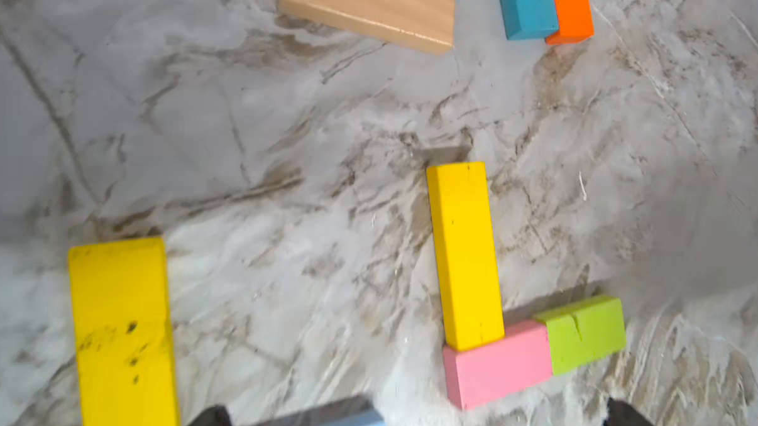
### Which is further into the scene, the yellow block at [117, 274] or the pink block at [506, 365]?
The pink block.

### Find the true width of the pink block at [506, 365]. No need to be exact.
3 centimeters.

